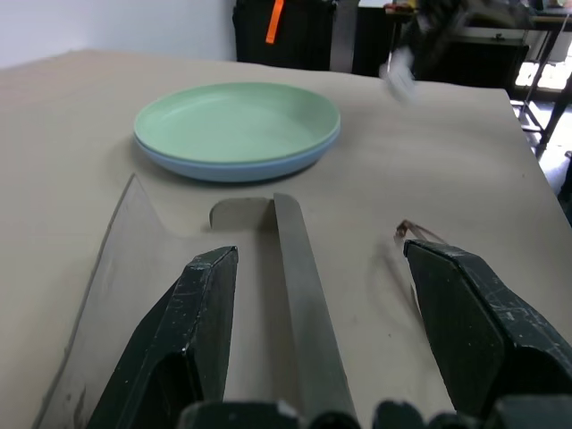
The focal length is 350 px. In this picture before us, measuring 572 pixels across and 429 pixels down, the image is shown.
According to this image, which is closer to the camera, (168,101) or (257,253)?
(257,253)

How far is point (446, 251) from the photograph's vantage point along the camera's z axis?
0.280 feet

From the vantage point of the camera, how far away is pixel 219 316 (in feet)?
0.259

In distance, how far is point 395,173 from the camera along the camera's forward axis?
301mm

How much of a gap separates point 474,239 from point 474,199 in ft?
0.176

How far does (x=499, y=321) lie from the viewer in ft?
0.208

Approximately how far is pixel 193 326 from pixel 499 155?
0.358 meters

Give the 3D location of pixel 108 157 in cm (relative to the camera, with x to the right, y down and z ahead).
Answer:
(-16.6, -5.5, 32.8)

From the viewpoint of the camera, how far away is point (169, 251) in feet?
0.716

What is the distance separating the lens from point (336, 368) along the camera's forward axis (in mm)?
114

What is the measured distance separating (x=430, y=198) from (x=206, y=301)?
0.239m

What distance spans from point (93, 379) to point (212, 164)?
7.03 inches

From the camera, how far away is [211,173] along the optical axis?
10.67 inches

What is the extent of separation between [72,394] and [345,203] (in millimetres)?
205

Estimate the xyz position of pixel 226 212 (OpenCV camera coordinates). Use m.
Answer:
(-0.037, -0.002, 0.222)

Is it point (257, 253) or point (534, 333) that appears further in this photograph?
point (257, 253)

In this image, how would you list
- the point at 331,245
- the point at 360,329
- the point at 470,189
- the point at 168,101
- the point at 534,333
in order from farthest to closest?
the point at 168,101 > the point at 470,189 > the point at 331,245 > the point at 360,329 > the point at 534,333

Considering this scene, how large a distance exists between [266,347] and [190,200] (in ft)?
0.461

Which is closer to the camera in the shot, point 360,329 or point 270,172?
point 360,329

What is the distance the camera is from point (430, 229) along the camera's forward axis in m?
0.241

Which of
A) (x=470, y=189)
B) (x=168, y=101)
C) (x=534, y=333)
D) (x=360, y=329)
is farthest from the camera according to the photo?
(x=168, y=101)

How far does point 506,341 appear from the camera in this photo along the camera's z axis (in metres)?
0.061

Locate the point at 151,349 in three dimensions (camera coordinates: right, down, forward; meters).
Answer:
(-0.023, 0.023, 0.061)
